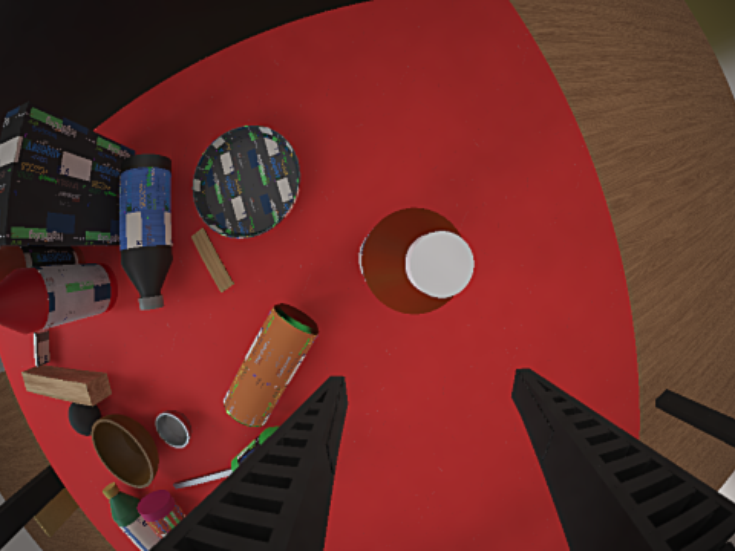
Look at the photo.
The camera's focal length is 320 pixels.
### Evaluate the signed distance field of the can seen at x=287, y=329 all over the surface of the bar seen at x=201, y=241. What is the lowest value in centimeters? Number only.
5.8

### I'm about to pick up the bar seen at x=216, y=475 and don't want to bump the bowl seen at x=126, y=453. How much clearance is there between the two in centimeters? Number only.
3.8

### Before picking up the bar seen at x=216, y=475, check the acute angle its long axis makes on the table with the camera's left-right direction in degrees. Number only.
25

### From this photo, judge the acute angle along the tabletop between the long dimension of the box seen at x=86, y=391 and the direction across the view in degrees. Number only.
4

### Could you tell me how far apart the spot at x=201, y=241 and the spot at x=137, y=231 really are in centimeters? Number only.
7.8

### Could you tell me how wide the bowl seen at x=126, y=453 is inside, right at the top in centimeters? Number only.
10.2

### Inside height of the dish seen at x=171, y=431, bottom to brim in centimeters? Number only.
1.9

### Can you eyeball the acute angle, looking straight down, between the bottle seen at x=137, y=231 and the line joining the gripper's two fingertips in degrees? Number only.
87

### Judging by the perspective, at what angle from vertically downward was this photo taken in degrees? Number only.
5

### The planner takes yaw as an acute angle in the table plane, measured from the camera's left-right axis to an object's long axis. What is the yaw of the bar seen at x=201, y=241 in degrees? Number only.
59

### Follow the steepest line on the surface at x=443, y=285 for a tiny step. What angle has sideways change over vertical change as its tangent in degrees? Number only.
90

